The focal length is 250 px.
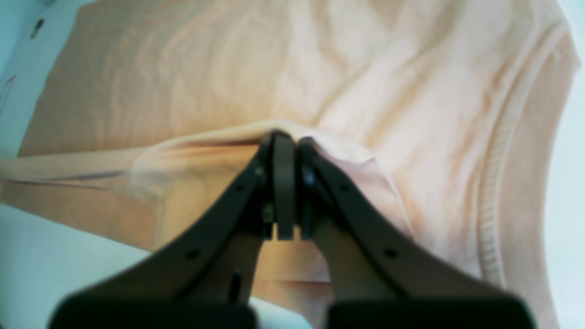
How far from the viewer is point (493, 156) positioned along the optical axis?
0.440ft

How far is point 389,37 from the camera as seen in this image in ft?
0.575

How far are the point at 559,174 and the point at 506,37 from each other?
0.084m

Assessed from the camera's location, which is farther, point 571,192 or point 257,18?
point 257,18

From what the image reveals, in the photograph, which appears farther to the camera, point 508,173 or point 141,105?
point 141,105

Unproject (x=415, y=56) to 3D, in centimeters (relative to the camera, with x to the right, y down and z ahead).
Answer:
(8.1, -7.1, 16.5)

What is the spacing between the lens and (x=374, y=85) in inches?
6.66

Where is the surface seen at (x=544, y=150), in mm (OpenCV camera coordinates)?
(129, -7, 127)

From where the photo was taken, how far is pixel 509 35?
14.7 centimetres

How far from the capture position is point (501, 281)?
121 millimetres

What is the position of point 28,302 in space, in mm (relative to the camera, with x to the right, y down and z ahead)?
(-268, 139, 248)

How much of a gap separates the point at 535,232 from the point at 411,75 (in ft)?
0.356

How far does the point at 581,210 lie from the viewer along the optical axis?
0.116 m

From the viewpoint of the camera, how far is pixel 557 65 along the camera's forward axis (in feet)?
0.440

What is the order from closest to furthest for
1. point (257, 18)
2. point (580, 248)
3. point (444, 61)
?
1. point (580, 248)
2. point (444, 61)
3. point (257, 18)

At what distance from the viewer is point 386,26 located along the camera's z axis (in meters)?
0.178

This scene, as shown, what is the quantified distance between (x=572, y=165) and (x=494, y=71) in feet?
0.206

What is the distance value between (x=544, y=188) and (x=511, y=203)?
0.017 metres

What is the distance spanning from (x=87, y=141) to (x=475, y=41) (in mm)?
409

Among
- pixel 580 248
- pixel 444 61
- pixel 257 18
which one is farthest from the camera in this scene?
pixel 257 18

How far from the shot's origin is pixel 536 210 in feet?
0.402

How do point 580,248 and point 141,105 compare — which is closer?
point 580,248
